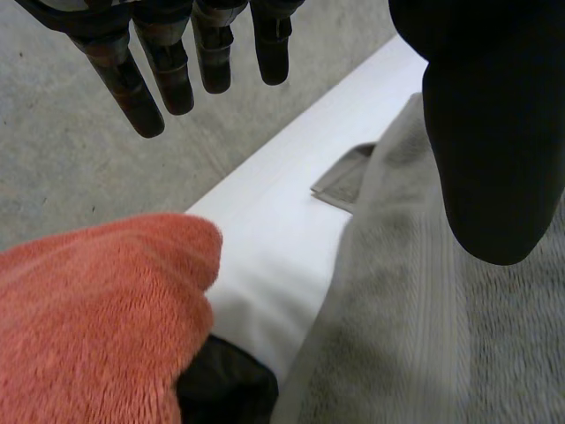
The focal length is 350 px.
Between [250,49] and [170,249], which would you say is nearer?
[170,249]

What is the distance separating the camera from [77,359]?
144 millimetres

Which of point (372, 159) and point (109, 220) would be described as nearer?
point (372, 159)

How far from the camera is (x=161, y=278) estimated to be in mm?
175

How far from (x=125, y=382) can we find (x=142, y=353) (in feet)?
0.039

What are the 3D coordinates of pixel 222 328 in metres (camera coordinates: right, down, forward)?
(-0.053, 0.100, 0.305)

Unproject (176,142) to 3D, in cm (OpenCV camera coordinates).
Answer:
(-18.4, -12.4, 59.5)

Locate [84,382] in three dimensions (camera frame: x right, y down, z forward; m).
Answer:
(-0.079, 0.066, 0.136)

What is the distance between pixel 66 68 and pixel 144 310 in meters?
0.488

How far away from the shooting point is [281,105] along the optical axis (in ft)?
2.285

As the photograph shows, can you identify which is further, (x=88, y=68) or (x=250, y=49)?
(x=250, y=49)

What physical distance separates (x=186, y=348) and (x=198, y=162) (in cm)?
50.7

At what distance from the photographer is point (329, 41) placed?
0.737 metres

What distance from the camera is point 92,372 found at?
5.46 inches

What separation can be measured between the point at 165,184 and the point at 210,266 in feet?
1.367

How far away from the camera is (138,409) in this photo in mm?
129

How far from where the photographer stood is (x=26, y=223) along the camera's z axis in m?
0.497

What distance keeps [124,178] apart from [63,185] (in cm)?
8.7

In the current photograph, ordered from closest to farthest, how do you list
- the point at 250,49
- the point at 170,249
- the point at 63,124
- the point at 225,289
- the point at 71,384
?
the point at 71,384, the point at 170,249, the point at 225,289, the point at 63,124, the point at 250,49

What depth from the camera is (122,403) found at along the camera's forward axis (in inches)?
5.10

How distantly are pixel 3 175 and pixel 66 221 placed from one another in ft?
0.323

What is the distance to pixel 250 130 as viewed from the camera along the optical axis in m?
0.668

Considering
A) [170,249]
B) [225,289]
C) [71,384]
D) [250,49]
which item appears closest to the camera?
[71,384]
